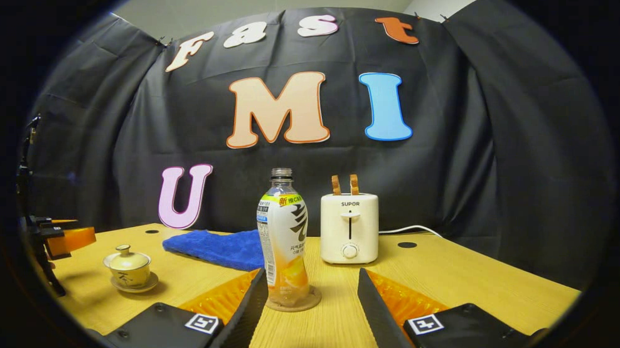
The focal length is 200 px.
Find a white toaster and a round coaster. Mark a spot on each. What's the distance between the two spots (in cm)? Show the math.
White toaster: at (349, 227), depth ≈ 45.1 cm
Round coaster: at (311, 299), depth ≈ 28.3 cm
Offset in the image plane ≈ 13.2 cm
Depth offset = 45.1 - 28.3 = 16.8 cm
Distance = √(offset in the image plane² + depth offset²) = √(13.2² + 16.8²) = 21.4 cm
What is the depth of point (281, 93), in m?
0.741
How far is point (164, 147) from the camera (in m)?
0.737
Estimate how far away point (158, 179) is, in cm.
73.7
